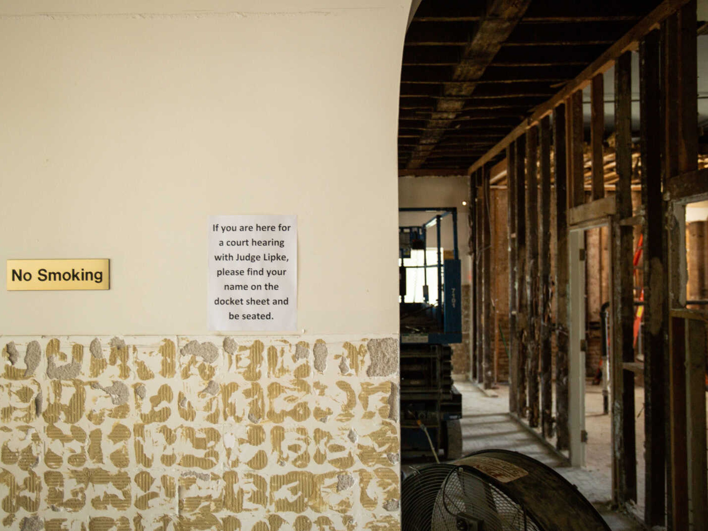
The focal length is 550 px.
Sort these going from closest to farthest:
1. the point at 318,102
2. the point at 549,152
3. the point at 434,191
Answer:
1. the point at 318,102
2. the point at 549,152
3. the point at 434,191

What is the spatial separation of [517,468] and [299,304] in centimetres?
118

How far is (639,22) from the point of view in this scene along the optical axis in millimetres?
3657

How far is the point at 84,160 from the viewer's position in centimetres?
177

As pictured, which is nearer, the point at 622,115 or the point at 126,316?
the point at 126,316

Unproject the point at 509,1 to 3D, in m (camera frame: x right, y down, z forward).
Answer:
(0.93, -1.57, 3.31)

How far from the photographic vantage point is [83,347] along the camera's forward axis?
1770 millimetres

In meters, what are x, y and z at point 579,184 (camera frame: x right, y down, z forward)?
(2.03, -0.72, 4.99)

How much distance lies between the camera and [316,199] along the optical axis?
1752mm

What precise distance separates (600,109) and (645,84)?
898mm

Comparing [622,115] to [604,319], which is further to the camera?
[604,319]

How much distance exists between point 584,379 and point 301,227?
433 cm

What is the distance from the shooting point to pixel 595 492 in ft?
14.5

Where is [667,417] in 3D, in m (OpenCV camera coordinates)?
(1.98, 0.96, 3.49)

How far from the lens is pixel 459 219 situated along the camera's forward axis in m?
9.89

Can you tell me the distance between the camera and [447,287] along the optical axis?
5509 mm

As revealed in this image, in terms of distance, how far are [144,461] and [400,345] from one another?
3627mm

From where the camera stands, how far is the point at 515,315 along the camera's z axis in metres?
6.97

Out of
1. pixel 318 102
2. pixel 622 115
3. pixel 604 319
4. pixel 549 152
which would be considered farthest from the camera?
pixel 604 319

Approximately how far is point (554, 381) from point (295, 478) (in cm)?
535

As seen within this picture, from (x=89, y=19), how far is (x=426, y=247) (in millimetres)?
7160

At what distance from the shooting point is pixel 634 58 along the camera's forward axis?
4616mm

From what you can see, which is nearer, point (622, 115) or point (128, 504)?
point (128, 504)
